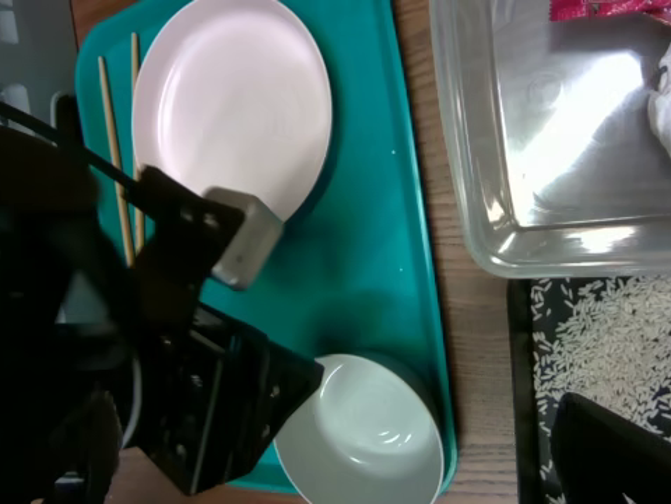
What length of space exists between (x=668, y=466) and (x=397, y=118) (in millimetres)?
266

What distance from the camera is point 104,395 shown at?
92 millimetres

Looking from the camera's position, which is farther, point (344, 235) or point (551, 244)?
point (344, 235)

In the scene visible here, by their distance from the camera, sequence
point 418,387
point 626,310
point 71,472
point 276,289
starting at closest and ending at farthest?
point 71,472 < point 626,310 < point 418,387 < point 276,289

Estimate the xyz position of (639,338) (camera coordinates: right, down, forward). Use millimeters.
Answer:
(172, 49, 256)

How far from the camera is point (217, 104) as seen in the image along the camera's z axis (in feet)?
1.178

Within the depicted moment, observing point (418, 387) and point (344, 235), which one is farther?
point (344, 235)

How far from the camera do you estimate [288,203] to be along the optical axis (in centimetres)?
33.7

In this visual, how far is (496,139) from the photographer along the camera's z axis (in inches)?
10.89

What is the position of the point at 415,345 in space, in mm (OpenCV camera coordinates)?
(56, 64, 314)

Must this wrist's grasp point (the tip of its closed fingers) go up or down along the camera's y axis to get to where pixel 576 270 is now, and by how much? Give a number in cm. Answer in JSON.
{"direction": "up", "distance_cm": 2.7}

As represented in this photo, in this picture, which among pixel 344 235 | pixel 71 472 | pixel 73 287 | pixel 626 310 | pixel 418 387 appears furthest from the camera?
pixel 344 235

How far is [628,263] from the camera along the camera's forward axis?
17.3 centimetres

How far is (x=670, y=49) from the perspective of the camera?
21.4cm

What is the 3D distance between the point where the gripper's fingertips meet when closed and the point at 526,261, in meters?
0.130

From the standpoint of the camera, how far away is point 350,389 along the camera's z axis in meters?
0.339

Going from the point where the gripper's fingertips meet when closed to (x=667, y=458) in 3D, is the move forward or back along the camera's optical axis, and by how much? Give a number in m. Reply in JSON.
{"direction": "back", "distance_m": 0.029}

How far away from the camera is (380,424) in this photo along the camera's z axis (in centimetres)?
33.1

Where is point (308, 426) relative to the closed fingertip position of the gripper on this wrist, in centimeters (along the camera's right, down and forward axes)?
(-2.0, 10.1, 25.7)

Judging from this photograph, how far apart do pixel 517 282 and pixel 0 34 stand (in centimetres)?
44.9

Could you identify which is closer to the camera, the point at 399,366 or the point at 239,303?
the point at 399,366

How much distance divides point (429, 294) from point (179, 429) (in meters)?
0.173

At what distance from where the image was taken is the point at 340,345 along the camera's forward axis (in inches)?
13.39

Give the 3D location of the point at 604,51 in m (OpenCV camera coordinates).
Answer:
(0.149, -0.111, 0.249)

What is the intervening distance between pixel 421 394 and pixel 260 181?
19.4 cm

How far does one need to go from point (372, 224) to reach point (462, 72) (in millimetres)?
141

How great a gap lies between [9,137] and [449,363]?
269 mm
